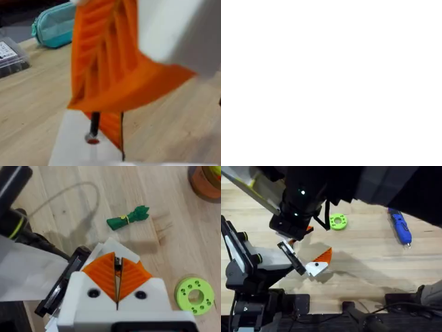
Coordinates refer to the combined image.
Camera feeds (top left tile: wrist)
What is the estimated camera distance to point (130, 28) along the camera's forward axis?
9.8 cm

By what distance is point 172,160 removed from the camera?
326 mm

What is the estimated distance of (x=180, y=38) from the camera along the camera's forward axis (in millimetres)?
69

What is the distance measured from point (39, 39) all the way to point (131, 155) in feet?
1.359

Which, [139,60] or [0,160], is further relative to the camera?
[0,160]

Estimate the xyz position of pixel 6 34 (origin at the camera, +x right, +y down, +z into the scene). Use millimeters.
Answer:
(-705, -331, 1502)

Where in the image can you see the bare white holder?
(72, 161)

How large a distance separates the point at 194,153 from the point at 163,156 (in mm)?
50

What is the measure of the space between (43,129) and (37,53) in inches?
11.01

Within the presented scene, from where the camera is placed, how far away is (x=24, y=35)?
1.486 meters

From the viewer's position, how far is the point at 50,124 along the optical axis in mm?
388

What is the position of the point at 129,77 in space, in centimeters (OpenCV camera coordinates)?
(0.8, -0.2, 9.1)

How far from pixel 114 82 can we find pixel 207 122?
34.4 cm

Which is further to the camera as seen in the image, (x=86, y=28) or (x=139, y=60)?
(x=86, y=28)

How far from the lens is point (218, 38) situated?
0.246 feet

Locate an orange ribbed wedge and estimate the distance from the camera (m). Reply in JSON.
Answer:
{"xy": [109, 60], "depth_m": 0.107}

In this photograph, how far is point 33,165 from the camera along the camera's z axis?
1.057 ft

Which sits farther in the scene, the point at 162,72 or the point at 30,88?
the point at 30,88

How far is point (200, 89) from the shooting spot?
463 millimetres
